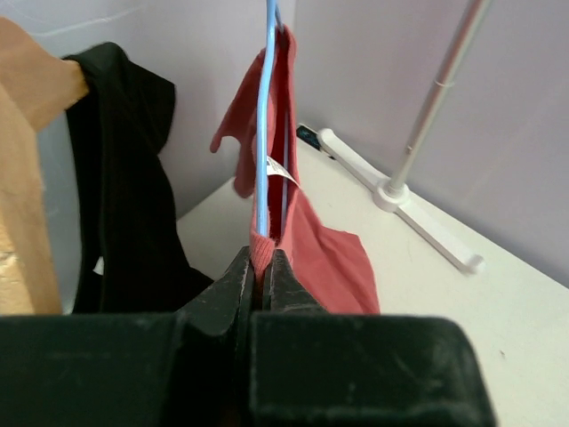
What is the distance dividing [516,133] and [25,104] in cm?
54.6

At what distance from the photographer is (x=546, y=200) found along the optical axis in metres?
0.502

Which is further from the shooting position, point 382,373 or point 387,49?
point 387,49

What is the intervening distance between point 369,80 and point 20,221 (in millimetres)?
552

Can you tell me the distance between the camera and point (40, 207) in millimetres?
128

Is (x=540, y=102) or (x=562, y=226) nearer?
(x=540, y=102)

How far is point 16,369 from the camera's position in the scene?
0.032 metres

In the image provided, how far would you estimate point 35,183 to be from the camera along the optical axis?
0.126m

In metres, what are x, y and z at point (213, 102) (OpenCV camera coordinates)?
(-0.099, -0.176, 0.537)

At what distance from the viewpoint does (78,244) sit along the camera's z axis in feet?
1.578

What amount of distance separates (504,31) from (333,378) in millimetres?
512

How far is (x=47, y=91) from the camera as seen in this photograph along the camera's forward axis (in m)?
0.147

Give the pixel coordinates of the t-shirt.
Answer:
(307,240)

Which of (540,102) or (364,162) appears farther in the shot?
(364,162)

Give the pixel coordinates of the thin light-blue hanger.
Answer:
[264,133]

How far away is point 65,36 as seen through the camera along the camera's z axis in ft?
1.044

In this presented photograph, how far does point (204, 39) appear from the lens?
0.449 meters

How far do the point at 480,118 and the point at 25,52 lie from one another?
20.87 inches

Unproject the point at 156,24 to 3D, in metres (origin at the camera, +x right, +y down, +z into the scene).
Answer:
(-0.134, -0.213, 0.383)
